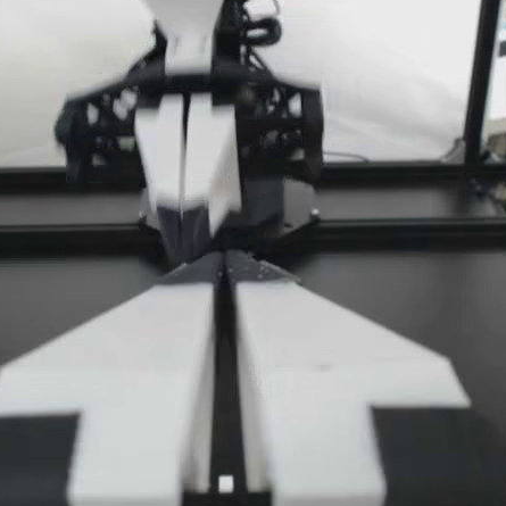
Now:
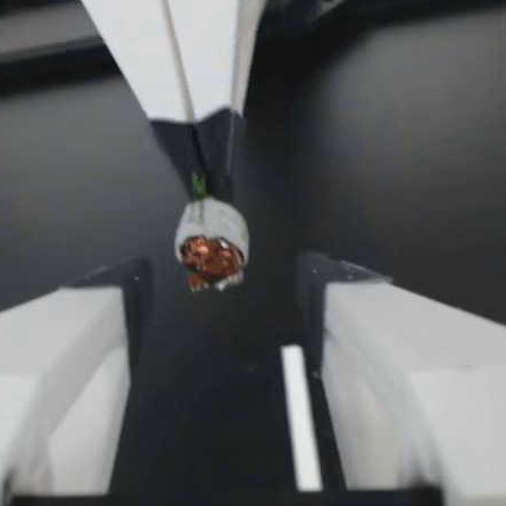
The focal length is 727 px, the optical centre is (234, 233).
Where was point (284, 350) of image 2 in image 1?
[222, 477]
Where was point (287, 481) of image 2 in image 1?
out of view
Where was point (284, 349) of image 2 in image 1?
[222, 476]
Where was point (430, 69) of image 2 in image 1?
[359, 289]
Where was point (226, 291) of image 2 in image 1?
hidden
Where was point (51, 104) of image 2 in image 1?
[57, 269]
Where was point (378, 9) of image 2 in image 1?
[325, 238]
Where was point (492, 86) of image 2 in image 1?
[404, 308]
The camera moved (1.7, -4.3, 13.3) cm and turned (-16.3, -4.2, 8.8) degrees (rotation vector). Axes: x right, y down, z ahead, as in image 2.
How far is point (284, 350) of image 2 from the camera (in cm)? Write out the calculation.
Same point in image 1: (222, 477)
Lens distortion: small
Without the rotation = (222, 477) rotated by (16.3, 4.2, -8.8) degrees = (295, 258)
Disparity in y = 258 - 350 = -92 px
Pixels from centre = 258 - 233 = 25 px
Depth = (focal length · move down - pixels from centre · move ahead) / disparity = (727 · (-4.3) - 25 · 13.3) / (-92) = (-3126.1 - 332.5) / (-92) = -3458.6 / (-92) = 37.6 cm
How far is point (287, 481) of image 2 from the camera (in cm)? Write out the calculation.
Same point in image 1: out of view, so can't triangulate
Depth by eye ≈ 32.7 cm
